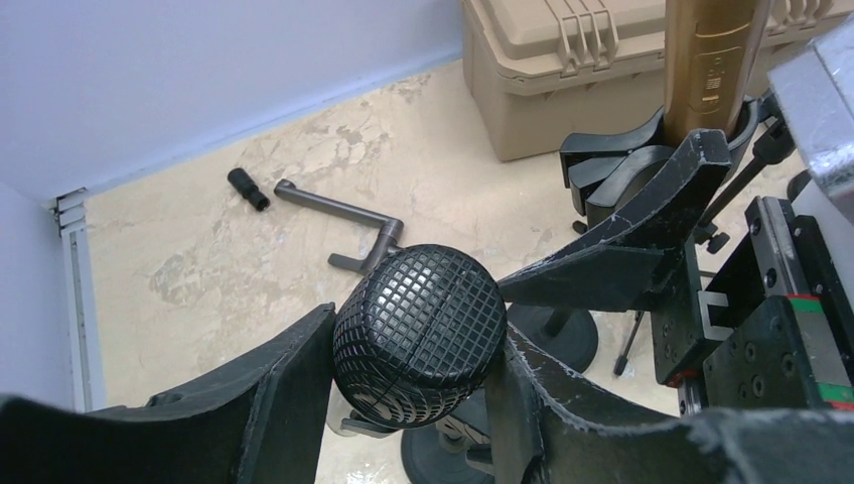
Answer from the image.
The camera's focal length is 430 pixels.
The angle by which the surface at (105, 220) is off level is 0 degrees.
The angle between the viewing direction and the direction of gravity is 29 degrees.
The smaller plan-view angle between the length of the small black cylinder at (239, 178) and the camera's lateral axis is 44 degrees.
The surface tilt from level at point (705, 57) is 77 degrees.
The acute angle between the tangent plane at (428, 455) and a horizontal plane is 2 degrees.
